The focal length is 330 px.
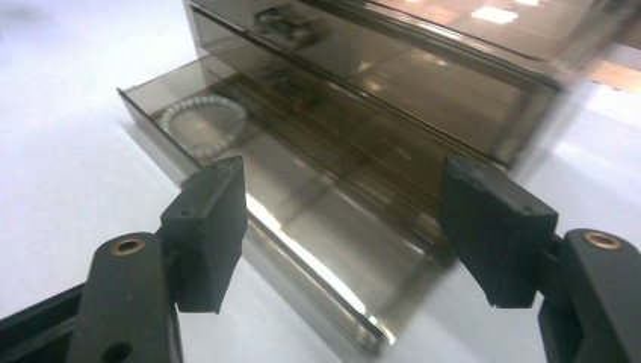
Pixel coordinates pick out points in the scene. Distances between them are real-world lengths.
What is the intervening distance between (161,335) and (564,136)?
29.1cm

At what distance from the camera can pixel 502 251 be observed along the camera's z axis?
7.2cm

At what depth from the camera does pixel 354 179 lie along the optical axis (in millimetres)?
209

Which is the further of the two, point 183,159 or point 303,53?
point 183,159

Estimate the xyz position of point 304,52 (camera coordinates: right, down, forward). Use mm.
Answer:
(-7, -67, 169)

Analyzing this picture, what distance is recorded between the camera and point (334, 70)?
16.3 centimetres

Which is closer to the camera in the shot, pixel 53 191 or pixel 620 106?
pixel 53 191

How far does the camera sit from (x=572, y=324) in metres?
0.06

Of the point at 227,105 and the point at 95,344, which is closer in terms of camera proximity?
the point at 95,344

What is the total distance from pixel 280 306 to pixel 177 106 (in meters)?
0.18

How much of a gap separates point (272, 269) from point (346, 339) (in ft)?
0.16

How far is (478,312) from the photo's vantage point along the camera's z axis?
0.508 feet

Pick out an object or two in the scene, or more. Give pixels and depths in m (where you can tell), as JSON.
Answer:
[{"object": "drawer", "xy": [303, 227], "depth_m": 0.185}, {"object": "bracelet", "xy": [203, 121]}]

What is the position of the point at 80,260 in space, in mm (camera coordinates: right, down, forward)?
(-125, 41, 171)

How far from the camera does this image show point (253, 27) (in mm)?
187

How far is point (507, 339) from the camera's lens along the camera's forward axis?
0.15m

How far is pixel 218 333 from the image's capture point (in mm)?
148

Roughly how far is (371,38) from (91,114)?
231mm
